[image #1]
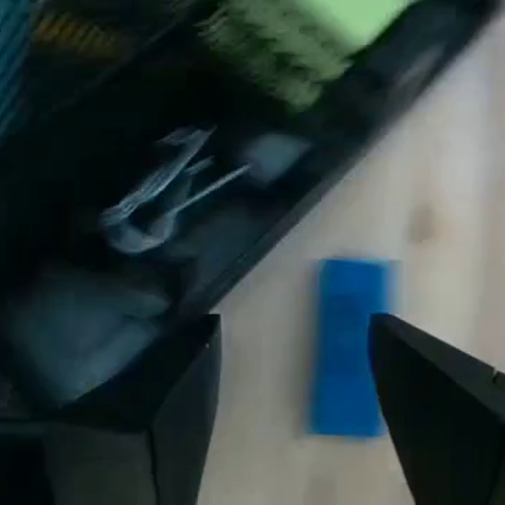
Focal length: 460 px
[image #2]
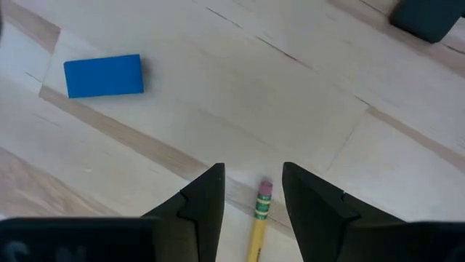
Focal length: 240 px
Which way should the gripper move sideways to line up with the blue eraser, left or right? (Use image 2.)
Left.

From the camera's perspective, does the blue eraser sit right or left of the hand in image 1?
Right.

